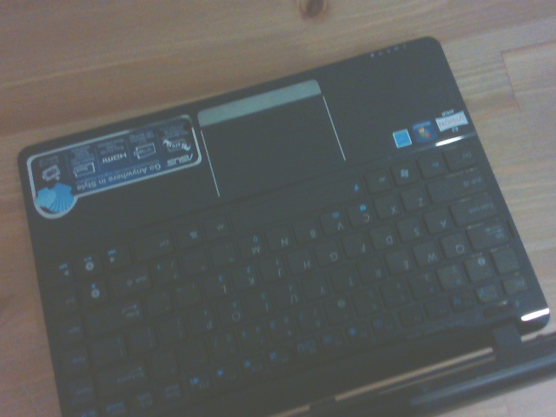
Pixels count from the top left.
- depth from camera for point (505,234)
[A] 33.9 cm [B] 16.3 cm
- A
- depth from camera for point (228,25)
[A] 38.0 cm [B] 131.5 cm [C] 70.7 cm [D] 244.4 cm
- A
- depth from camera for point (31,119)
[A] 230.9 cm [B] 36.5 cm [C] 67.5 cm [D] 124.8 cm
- B
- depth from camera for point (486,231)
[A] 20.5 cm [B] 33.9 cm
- B
